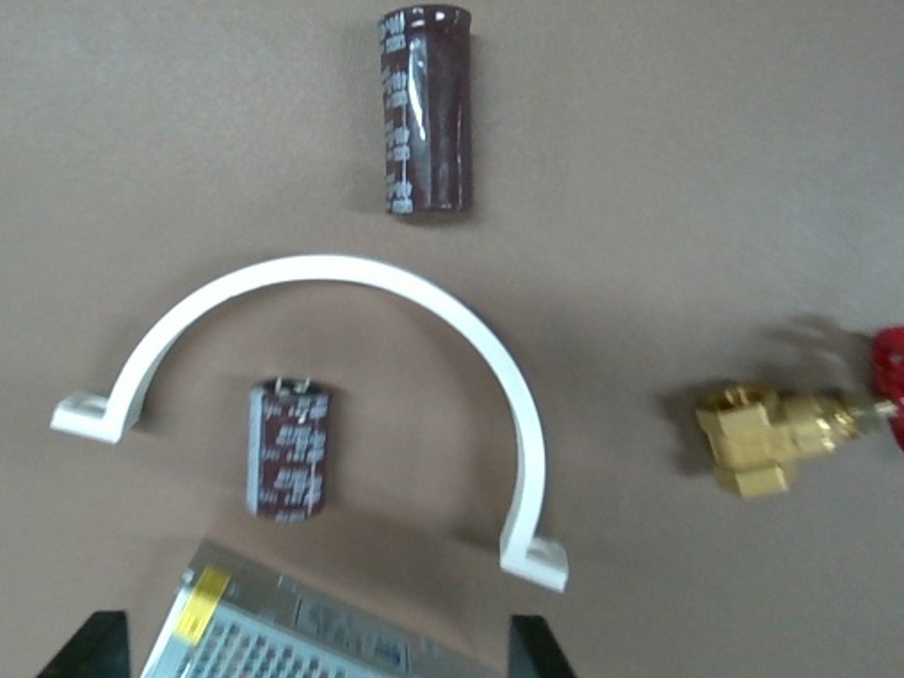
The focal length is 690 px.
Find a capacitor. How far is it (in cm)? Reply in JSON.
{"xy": [287, 406], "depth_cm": 24.0}
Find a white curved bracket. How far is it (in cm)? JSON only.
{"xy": [89, 415], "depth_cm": 24.7}
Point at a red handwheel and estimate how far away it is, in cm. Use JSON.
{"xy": [899, 347], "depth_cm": 22.3}
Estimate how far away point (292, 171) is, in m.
0.246
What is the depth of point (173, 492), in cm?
27.8
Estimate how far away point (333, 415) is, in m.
0.268
